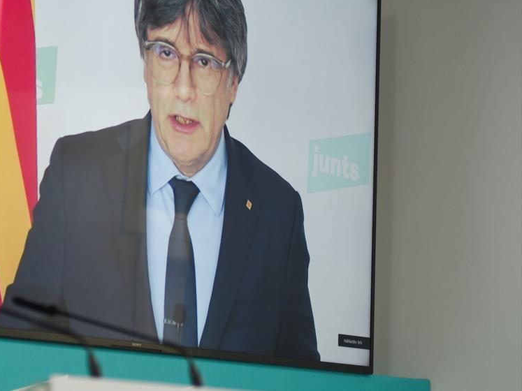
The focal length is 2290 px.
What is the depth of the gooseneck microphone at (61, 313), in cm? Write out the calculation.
Edges: (15, 297), (203, 383)
True size across the view ≈ 40.1 cm
Size in the image = √((203 − 15)² + (383 − 297)²) = 207 px
Depth = focal length × true size / size in the image = 2290 × 40.1 / 207 = 443.6 cm
